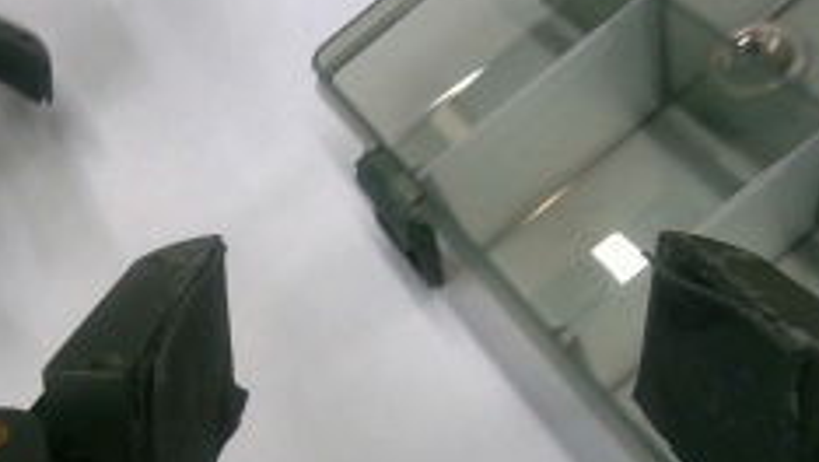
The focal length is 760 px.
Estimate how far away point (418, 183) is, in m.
0.163
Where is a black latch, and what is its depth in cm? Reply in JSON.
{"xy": [404, 222], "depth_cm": 17.2}
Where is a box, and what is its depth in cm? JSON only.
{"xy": [698, 183], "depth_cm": 18.1}
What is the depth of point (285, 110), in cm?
24.1
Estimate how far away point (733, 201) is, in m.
0.135
